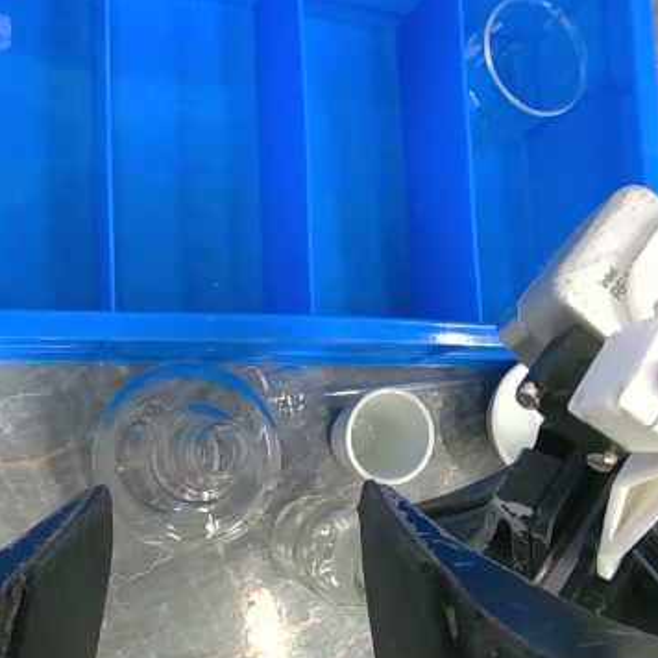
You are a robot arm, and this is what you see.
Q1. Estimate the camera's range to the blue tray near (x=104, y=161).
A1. about 29.0 cm

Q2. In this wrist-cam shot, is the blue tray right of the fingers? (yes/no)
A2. no

